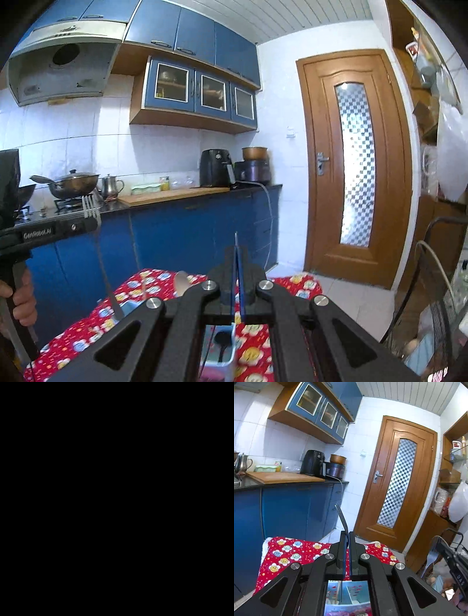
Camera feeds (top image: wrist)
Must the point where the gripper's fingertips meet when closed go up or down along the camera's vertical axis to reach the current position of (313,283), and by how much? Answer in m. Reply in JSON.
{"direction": "down", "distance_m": 0.186}

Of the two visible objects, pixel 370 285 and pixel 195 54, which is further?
pixel 370 285

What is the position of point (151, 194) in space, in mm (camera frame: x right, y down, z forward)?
(-460, -53, 929)

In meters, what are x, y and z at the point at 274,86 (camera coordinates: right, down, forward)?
(0.376, -1.116, 1.408)

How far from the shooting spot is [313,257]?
1.423 metres

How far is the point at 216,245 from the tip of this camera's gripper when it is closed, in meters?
0.988

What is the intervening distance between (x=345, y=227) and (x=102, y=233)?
5.103 feet

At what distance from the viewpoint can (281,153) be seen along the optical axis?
4.943 feet

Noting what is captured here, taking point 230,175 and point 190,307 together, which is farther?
point 230,175

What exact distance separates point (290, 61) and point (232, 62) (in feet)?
1.838

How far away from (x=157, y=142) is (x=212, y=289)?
1.379 metres

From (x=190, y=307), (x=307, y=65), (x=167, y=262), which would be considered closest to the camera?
(x=190, y=307)

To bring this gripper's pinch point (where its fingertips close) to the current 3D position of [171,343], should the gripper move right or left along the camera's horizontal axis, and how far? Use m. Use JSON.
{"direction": "left", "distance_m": 0.023}

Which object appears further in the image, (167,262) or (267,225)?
(267,225)

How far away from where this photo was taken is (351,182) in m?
1.137

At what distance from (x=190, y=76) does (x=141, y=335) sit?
1.385 metres

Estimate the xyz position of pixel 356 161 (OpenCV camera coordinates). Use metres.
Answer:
(0.908, -0.318, 1.083)

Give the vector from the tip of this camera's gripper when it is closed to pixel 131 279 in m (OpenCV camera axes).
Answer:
(-0.328, 0.201, 0.338)

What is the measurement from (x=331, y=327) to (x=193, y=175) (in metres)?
1.519

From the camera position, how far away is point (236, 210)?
118.6 cm

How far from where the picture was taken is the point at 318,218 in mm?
1360

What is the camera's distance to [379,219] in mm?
1001

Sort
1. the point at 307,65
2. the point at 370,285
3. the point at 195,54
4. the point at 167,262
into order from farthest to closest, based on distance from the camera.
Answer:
1. the point at 307,65
2. the point at 370,285
3. the point at 195,54
4. the point at 167,262

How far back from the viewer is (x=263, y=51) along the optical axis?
137.3cm

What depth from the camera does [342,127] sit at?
110.5cm

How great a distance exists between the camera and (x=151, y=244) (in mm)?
771

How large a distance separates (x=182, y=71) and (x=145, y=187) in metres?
0.850
